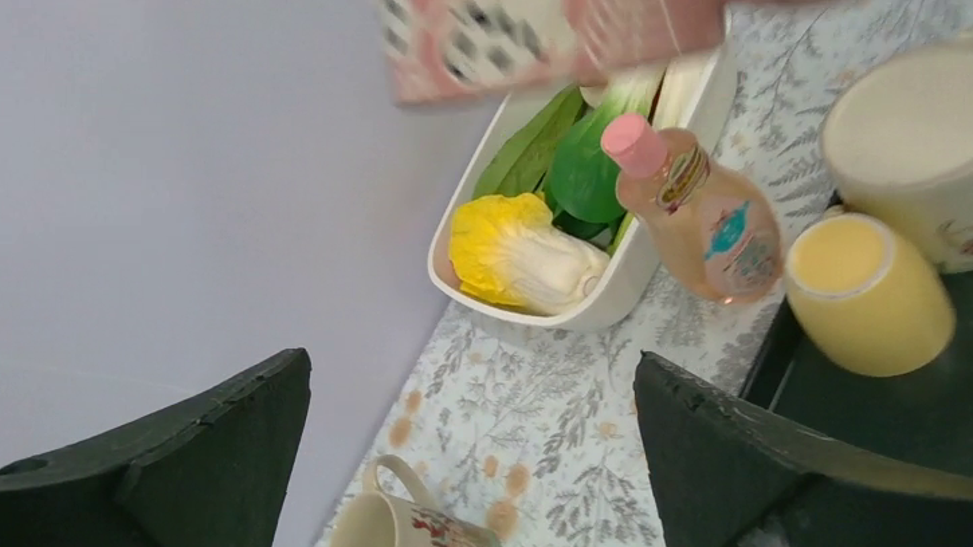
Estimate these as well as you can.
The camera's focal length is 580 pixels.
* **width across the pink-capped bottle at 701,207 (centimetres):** 6.8
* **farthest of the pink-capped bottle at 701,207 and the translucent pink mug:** pink-capped bottle
